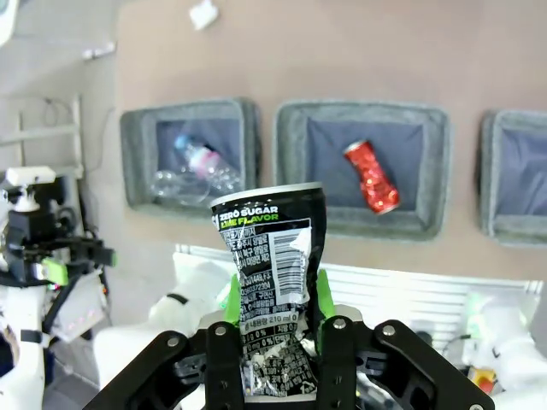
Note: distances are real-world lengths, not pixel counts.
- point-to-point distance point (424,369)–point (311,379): 4.4 cm.
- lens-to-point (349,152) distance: 49.4 cm.
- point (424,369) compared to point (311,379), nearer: Point (424,369).
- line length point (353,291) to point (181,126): 56.8 cm.
